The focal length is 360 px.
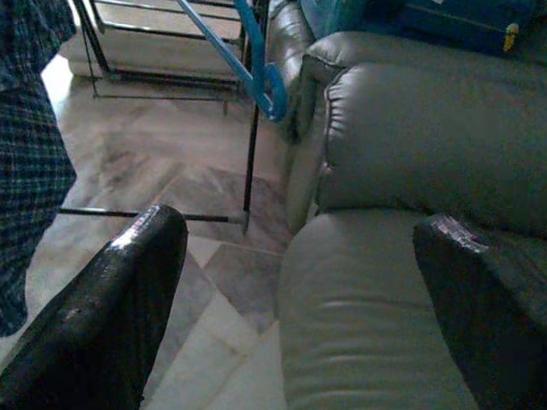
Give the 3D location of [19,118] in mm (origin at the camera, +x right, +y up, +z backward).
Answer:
(-263, 90, -371)

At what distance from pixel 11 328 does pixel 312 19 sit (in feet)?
3.026

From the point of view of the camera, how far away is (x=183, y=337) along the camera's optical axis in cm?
77.7

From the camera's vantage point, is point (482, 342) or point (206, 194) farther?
point (206, 194)

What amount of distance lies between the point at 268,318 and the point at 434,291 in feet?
2.577

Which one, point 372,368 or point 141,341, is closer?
point 141,341

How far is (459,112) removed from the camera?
481mm

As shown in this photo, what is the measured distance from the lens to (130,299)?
67 mm

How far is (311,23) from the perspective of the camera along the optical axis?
3.139 feet

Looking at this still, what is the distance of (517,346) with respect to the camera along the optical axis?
0.064m

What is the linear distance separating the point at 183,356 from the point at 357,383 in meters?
0.492

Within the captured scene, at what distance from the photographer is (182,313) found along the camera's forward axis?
813 millimetres

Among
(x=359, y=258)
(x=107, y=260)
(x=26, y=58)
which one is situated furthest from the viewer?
(x=359, y=258)

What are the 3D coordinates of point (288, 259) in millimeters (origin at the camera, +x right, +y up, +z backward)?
(21, -79, -522)

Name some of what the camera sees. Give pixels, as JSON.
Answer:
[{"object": "blue hanger", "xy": [254, 58]}]

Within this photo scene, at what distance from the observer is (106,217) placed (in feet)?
3.202

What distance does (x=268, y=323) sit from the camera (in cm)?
82.9

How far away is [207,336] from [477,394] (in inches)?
30.51
